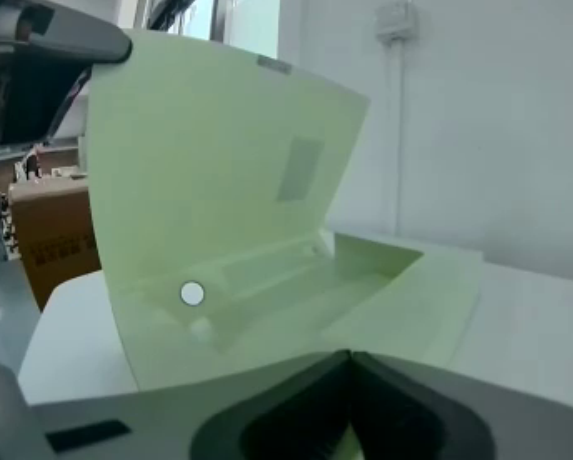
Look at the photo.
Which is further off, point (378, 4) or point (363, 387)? Between point (378, 4) and point (363, 387), the one lying at greater depth is point (378, 4).
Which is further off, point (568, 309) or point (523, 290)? Between point (568, 309) and point (523, 290), the one lying at greater depth is point (523, 290).
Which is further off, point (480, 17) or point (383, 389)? Between point (480, 17) and point (383, 389), the one lying at greater depth is point (480, 17).
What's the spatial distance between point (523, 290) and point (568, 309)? The vector from point (523, 290) to point (568, 309) has a length of 6.4 cm.
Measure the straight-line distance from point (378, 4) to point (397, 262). Straight-line distance, point (378, 4) to point (397, 262): 59.5 cm.
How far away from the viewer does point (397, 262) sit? The z-distance from the camera to point (397, 262) is 29.1 cm.
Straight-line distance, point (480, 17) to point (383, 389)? Taking depth into account, point (480, 17) and point (383, 389) are 60.4 cm apart.
